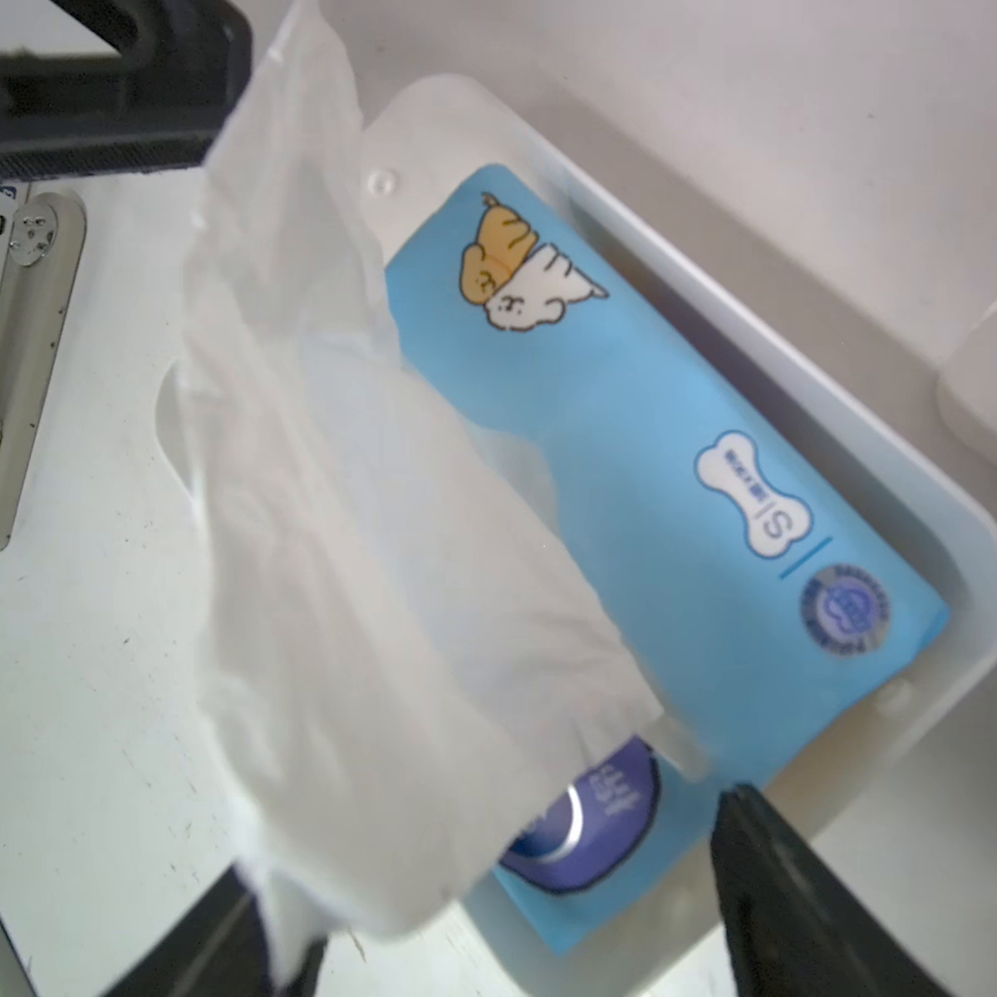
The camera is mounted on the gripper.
<question>lateral delta fingertips to the blue tissue pack at (769,607)</question>
<answer>Approximately 4.6cm to the right.</answer>
<question>How far in the gripper's pointing direction does the blue tissue pack at (769,607) lie beyond the fingertips?</question>
<answer>The blue tissue pack at (769,607) is 2.0cm ahead.</answer>
<question>From the hand camera, give the blue tissue pack at (769,607)'s vertical offset from the gripper centerline.</question>
<answer>About 2.5cm up.</answer>
